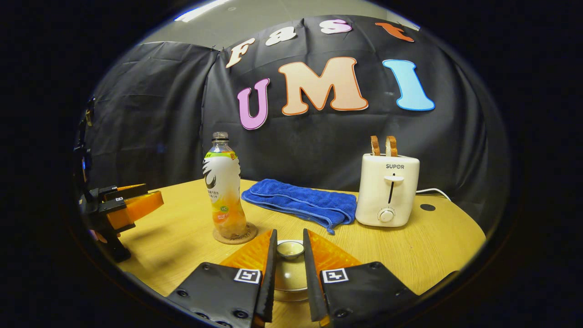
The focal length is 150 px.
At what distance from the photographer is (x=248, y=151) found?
0.852 metres

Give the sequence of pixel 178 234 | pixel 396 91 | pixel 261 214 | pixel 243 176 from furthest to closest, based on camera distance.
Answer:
1. pixel 243 176
2. pixel 396 91
3. pixel 261 214
4. pixel 178 234

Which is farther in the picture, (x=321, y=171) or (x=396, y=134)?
(x=321, y=171)

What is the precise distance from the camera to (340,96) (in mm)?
544

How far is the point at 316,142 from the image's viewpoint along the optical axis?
0.652 metres

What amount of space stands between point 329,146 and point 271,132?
315 mm

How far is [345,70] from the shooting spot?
0.498 metres

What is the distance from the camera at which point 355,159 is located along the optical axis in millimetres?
594

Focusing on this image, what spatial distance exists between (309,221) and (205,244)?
0.793ft

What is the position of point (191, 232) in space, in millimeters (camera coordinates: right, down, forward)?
(-226, 167, 244)

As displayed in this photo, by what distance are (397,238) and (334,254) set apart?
241 mm

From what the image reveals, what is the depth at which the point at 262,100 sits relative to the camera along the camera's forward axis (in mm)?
728

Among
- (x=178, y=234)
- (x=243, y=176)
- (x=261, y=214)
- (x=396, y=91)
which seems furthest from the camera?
(x=243, y=176)

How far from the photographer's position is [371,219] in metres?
0.274

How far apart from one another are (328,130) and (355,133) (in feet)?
0.394

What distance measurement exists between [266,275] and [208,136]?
109.1cm

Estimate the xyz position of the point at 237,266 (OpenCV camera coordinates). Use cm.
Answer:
(-3.4, 7.1, 6.7)

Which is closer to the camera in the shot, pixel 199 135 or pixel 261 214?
pixel 261 214

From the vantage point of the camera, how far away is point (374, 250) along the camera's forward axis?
0.192 m

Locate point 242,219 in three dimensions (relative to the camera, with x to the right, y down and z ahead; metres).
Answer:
(-0.096, 0.118, 0.264)

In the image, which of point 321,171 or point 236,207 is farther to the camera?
point 321,171

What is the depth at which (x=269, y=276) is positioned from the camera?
2.40 inches

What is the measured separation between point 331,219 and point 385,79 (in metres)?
0.666
